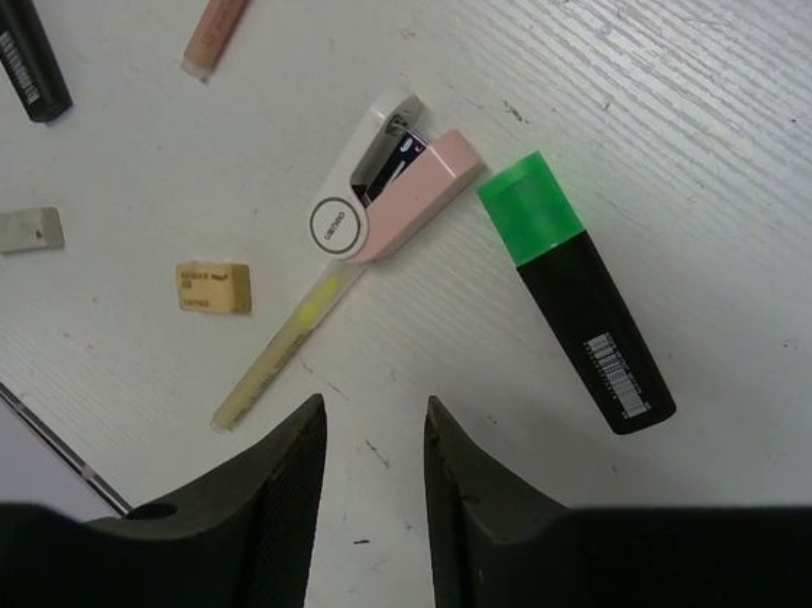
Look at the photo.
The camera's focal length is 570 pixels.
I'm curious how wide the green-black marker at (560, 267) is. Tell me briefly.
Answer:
The green-black marker at (560, 267) has a width of 2.6 cm.
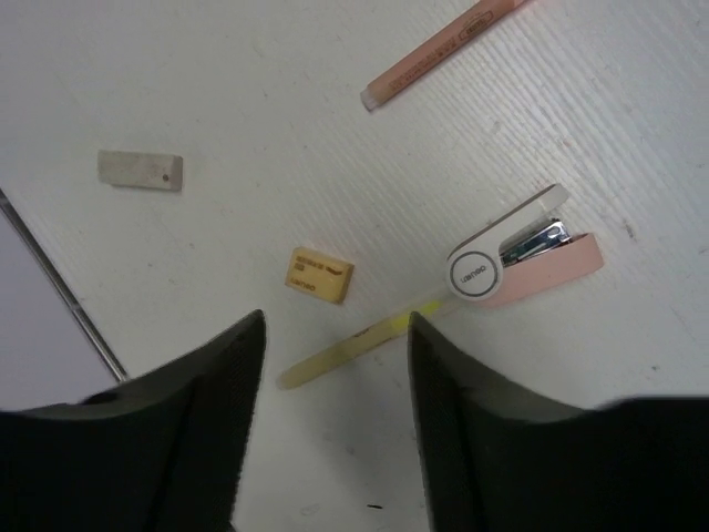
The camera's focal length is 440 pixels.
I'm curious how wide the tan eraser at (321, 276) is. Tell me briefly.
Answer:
The tan eraser at (321, 276) has a width of 2.4 cm.
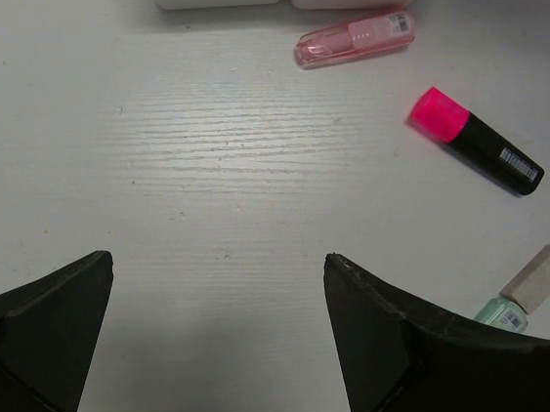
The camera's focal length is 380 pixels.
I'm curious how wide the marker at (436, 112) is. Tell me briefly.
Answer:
The marker at (436, 112) has a width of 2.5 cm.
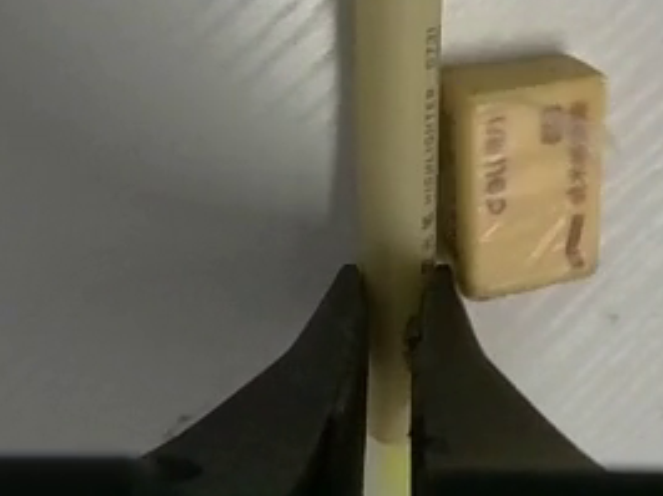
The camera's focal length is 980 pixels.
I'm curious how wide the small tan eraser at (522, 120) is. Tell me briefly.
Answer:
The small tan eraser at (522, 120) has a width of 2.2 cm.
